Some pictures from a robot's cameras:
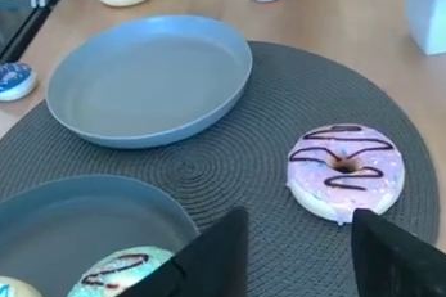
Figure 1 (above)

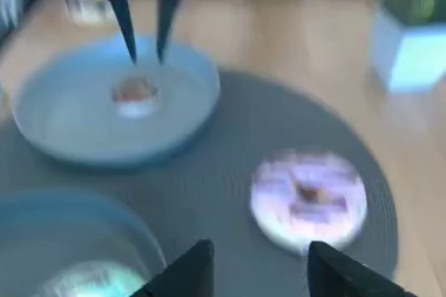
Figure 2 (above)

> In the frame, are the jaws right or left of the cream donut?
left
